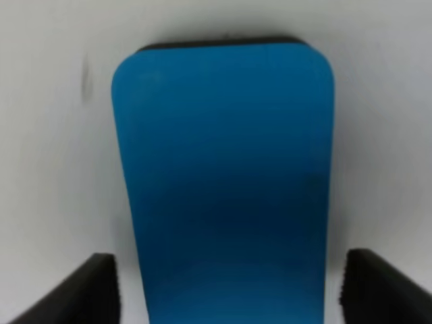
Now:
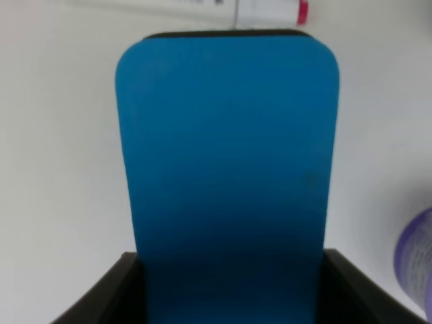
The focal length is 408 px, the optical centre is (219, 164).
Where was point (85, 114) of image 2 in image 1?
out of view
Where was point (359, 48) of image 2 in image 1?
out of view
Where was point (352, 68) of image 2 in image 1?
out of view
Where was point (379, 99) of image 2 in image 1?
out of view
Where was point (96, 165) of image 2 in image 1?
[31, 59]
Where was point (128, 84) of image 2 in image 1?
moved
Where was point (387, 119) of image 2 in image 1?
out of view
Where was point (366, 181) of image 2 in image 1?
out of view
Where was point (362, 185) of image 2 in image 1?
out of view
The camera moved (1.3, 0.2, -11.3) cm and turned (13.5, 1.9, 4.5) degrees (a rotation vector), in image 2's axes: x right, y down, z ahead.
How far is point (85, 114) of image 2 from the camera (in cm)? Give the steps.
Match in image 1: out of view, so can't triangulate
Depth ≈ 21.4 cm
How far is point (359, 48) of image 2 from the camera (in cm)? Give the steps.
Match in image 1: out of view, so can't triangulate
Depth ≈ 22.3 cm
